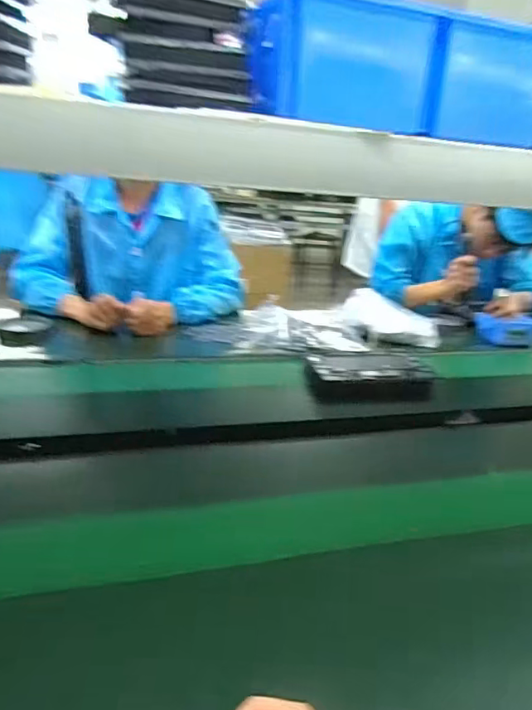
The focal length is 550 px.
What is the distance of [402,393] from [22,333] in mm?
844

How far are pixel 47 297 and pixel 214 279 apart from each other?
1.298ft

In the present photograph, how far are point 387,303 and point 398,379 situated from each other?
36.6cm

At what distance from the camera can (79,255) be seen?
1.235m

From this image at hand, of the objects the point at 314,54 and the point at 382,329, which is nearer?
the point at 314,54

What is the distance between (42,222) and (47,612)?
988 mm

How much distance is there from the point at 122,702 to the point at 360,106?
0.861m

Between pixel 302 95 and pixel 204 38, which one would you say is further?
pixel 204 38

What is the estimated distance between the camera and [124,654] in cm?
74.9

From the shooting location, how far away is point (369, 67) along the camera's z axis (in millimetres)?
722

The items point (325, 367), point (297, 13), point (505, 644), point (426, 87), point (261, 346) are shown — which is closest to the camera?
point (505, 644)

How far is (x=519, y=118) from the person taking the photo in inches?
31.43

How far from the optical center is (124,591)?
0.776 m

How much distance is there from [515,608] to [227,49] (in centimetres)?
80.3

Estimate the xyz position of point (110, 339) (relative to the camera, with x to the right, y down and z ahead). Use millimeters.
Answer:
(-362, -30, 1347)

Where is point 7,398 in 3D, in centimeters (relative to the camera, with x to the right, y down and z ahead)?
(-52.6, 9.7, 117.1)

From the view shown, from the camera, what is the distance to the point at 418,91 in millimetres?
751

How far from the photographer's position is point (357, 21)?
27.39 inches

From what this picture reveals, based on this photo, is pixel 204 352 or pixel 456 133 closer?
pixel 456 133

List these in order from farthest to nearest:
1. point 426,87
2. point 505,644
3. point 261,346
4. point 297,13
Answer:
point 261,346, point 426,87, point 297,13, point 505,644

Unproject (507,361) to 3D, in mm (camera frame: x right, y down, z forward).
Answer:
(583, 17, 1278)

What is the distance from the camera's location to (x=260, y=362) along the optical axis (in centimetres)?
126.8

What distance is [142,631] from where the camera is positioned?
0.768m
